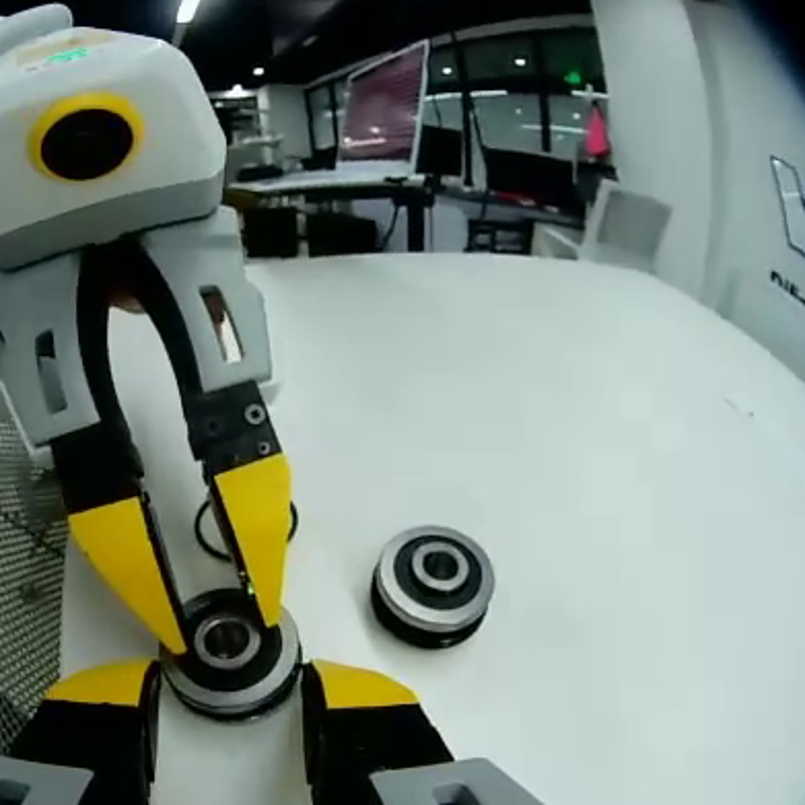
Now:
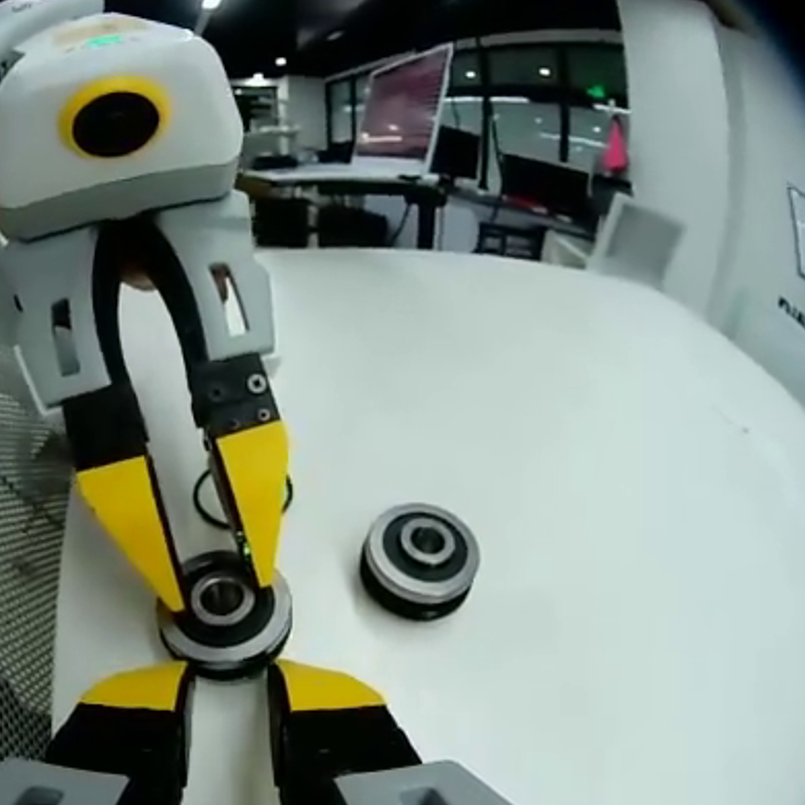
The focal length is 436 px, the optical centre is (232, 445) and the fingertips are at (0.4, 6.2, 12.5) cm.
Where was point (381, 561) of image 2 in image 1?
[393, 589]
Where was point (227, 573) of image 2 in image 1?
[231, 613]
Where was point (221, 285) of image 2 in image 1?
[212, 308]
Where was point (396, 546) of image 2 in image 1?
[408, 573]
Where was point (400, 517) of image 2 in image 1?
[411, 542]
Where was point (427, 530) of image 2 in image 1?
[439, 554]
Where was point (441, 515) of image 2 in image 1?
[454, 537]
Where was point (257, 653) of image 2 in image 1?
[266, 695]
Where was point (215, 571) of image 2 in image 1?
[218, 611]
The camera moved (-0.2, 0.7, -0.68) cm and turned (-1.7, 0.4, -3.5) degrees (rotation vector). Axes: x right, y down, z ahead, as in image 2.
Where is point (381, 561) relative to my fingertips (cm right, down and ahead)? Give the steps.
Same point in image 1: (393, 589)
Lens distortion: too large to triangulate
Estimated depth ~ 13.5 cm
Right of the camera ~ 5.0 cm
Down from the camera ~ 3.8 cm
From the fingertips = (right, down, depth) - fingertips = (5.0, 3.8, 13.5) - (0.4, 6.2, 12.5) = (4.6, -2.4, 1.0) cm
Between the fingers? no
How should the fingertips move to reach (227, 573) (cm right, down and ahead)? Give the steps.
Same point in image 1: (231, 613)
Lens distortion: too large to triangulate
Estimated depth ~ 13.4 cm
Right of the camera ~ -0.1 cm
Down from the camera ~ 4.1 cm
From the fingertips = (right, down, depth) - fingertips = (-0.1, 4.1, 13.4) - (0.4, 6.2, 12.5) = (-0.5, -2.1, 0.9) cm
Between the fingers? no
